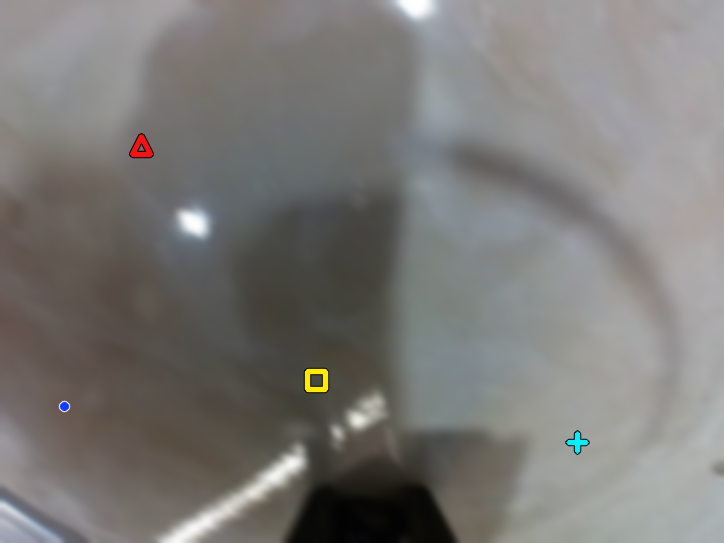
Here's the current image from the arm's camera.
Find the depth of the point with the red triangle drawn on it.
It's 5.6 cm away.
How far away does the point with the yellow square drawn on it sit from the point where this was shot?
7.6 cm from the camera.
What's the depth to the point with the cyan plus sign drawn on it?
I'd estimate 8.8 cm.
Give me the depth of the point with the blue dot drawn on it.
That's 7.8 cm.
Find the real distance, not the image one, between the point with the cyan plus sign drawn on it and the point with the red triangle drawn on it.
Best guess: 10.7 cm.
